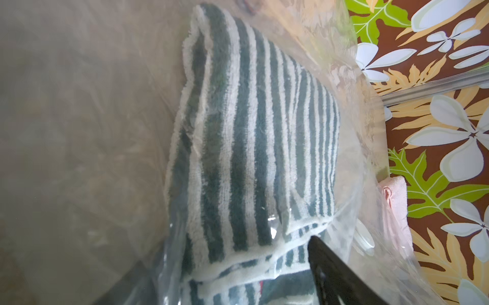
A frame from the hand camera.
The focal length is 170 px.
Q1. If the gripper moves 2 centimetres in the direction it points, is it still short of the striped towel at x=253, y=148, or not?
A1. yes

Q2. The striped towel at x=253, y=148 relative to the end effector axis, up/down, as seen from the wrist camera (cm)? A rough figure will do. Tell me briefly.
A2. Roughly 4 centimetres up.

